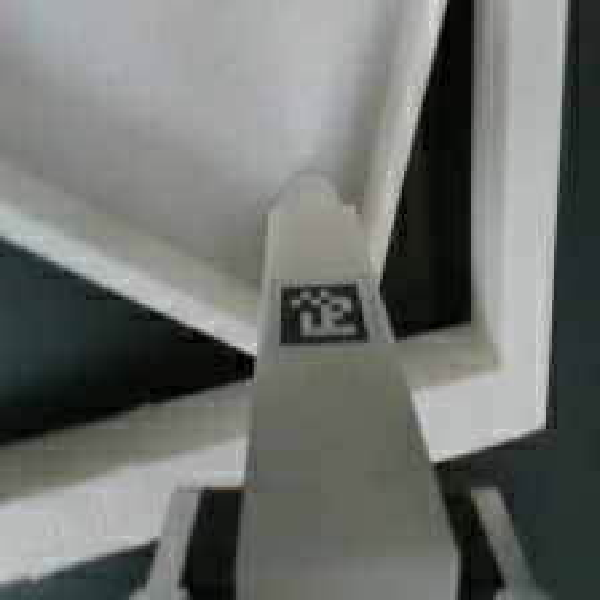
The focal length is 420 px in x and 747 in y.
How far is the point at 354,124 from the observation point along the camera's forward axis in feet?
0.58

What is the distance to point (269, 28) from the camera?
0.555 feet

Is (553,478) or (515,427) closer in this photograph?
(515,427)

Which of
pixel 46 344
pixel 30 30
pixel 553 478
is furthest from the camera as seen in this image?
pixel 553 478

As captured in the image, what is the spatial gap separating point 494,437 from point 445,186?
6.5 cm

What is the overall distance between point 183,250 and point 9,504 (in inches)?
3.60

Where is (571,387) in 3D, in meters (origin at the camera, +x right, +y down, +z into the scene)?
(0.135, 0.026, 0.214)

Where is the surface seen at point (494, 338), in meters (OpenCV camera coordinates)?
(0.080, 0.010, 0.179)

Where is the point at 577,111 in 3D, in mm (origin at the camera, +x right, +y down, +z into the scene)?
(121, -46, 188)

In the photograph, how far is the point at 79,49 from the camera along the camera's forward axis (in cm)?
16.7

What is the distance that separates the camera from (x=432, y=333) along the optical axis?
0.20 meters

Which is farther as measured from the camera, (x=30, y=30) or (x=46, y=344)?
(x=46, y=344)

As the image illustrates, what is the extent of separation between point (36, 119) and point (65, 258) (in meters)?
0.03

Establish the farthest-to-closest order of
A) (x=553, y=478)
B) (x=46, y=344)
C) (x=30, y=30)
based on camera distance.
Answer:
(x=553, y=478) > (x=46, y=344) > (x=30, y=30)

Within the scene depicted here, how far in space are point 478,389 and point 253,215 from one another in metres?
0.10

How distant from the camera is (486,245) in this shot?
7.10 inches

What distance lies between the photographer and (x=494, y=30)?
0.16 metres

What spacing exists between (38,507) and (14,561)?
1.9cm

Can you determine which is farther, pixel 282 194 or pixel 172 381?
pixel 172 381

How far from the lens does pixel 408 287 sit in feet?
0.65

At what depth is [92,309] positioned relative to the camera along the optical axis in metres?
0.19

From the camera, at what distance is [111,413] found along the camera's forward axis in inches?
7.93

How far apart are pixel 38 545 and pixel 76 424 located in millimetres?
34
